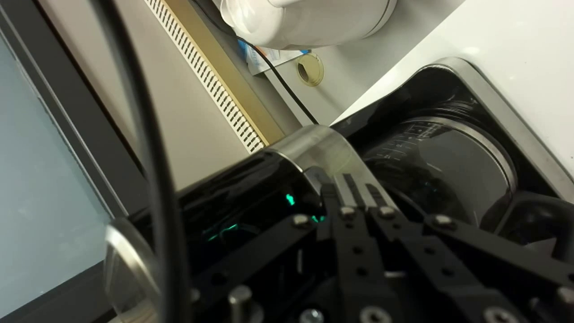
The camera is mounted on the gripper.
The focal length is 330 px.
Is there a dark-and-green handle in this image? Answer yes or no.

no

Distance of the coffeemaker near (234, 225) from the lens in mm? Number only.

161

